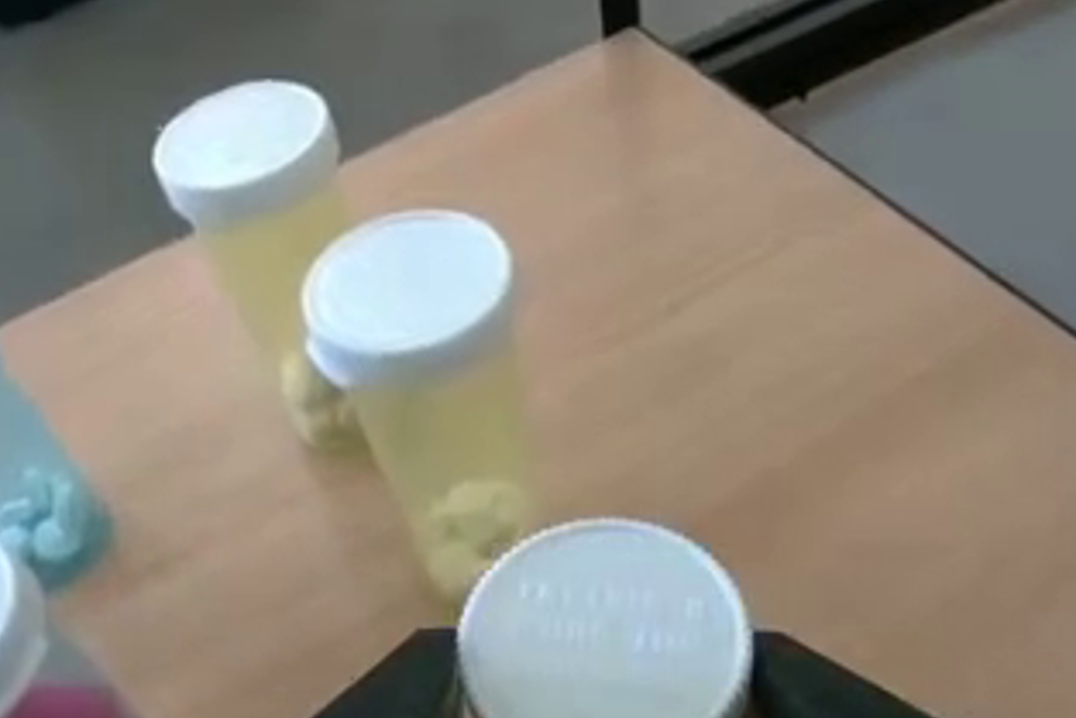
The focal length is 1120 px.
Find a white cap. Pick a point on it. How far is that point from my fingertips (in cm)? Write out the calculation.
Where the fingertips would meet: pixel (603, 680), depth ≈ 11.0 cm
White cap: pixel (603, 616), depth ≈ 9.9 cm
Ahead = object depth − fingertip depth = 9.9 − 11.0 = -1.1 cm
Right of the fingertips ≈ -0.1 cm
Down from the fingertips ≈ -0.8 cm
Total distance = √(ahead² + right² + down²) = √((-1.1)² + (-0.1)² + (-0.8)²) = 1.4 cm
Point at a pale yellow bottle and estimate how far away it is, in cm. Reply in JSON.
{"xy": [252, 142], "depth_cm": 16.4}
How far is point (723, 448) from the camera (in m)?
0.195
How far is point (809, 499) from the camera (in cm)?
18.6
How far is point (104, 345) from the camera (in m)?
0.235
